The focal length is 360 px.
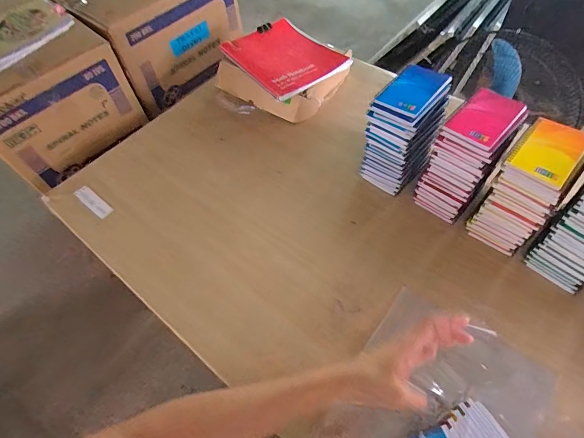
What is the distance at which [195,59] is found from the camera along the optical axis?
3.851 feet

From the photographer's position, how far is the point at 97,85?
92.5 cm

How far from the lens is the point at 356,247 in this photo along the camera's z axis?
71.7 cm

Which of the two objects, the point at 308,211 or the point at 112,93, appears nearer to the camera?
the point at 308,211

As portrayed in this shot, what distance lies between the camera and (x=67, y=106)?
0.903 m

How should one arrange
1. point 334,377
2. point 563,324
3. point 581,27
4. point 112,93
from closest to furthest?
1. point 334,377
2. point 563,324
3. point 112,93
4. point 581,27

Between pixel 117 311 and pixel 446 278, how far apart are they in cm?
155.0

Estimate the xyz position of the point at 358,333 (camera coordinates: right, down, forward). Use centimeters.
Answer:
(11.2, 19.3, 61.0)

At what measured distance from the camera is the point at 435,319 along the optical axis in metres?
0.395

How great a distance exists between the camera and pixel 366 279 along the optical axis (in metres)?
0.679

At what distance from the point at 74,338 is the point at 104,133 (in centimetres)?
119.6

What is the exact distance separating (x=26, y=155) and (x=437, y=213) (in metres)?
0.970

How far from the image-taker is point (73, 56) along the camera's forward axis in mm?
869

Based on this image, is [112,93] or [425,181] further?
[112,93]

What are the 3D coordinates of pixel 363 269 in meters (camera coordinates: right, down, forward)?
(0.136, 0.097, 0.694)

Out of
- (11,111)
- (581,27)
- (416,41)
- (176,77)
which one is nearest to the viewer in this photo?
(11,111)

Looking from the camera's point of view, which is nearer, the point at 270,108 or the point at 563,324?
the point at 563,324

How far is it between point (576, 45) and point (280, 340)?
6.800 feet

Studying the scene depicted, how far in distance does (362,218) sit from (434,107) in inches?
9.74

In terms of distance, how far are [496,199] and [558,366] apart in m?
0.270

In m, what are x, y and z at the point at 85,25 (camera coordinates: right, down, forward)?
(-0.508, -0.476, 0.898)

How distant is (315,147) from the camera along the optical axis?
84.5 centimetres

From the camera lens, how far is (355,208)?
29.78 inches
